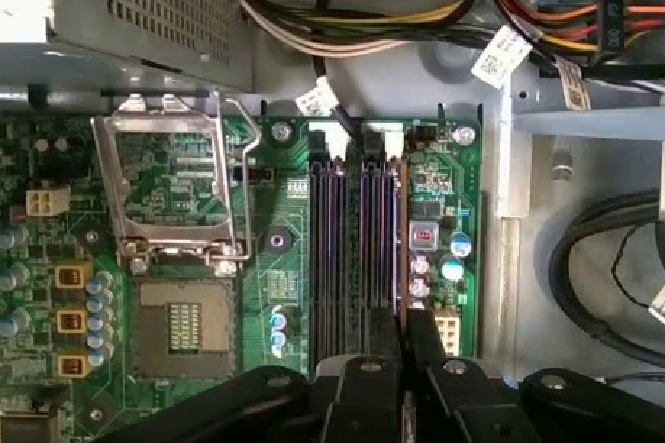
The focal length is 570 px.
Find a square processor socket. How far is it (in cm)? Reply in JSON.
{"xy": [184, 319], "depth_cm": 23.2}
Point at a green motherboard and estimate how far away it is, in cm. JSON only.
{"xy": [63, 340], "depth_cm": 23.3}
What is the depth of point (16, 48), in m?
0.090
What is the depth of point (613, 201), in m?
0.236
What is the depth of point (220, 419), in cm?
9.6
